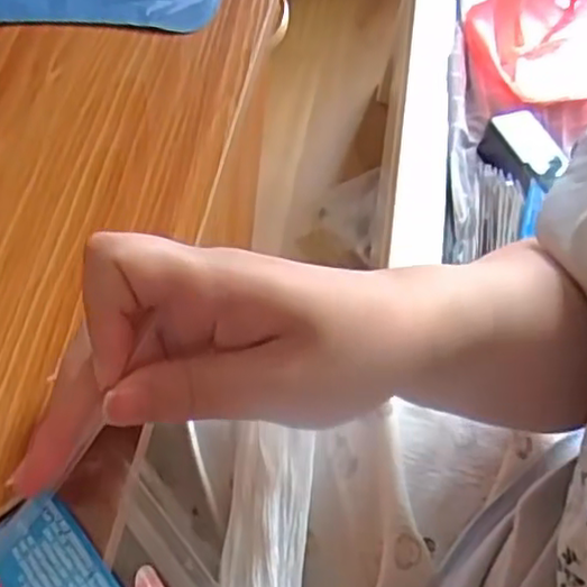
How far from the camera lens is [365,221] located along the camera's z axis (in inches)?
48.58

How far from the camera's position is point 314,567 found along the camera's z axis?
48.2cm

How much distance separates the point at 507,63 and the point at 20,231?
73.2 cm

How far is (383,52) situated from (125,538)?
1.47 m

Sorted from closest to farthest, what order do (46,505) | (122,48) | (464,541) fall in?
(46,505) → (122,48) → (464,541)

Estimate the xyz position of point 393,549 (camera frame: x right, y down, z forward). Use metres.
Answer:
(0.057, 0.150, 0.446)

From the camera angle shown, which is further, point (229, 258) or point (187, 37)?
point (187, 37)

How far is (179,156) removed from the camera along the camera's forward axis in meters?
0.35

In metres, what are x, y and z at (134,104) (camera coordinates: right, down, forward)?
(-0.081, -0.096, 0.365)

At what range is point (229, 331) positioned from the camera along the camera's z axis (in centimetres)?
23.4

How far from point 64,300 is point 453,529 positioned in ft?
0.95

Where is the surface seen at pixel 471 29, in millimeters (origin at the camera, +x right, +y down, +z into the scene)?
(225, -338, 970)

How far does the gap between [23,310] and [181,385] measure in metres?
0.10

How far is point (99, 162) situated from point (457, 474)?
295 mm

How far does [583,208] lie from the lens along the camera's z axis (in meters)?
0.38

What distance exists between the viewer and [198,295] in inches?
8.97

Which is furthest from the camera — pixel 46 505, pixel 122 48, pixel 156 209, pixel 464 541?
pixel 464 541

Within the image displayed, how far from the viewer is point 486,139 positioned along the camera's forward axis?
33.90 inches

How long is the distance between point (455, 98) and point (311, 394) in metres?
0.72

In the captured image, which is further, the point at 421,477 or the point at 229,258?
the point at 421,477

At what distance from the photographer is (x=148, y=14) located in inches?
15.72

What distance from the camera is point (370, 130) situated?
155.7 cm

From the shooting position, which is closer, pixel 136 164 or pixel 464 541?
pixel 136 164
